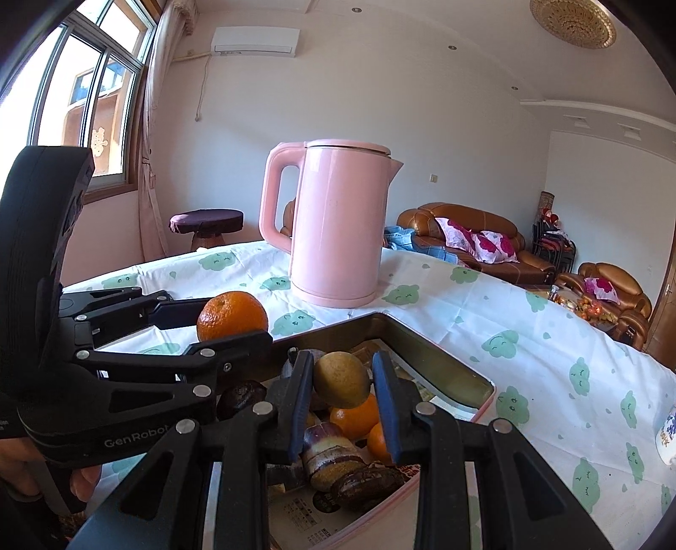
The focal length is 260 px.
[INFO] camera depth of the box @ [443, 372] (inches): 8.6
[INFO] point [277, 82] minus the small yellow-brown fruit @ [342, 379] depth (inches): 64.3
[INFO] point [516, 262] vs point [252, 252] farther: point [516, 262]
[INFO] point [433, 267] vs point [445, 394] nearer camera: point [445, 394]
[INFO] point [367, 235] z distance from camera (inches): 13.5
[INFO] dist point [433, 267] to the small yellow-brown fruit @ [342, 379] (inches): 14.1
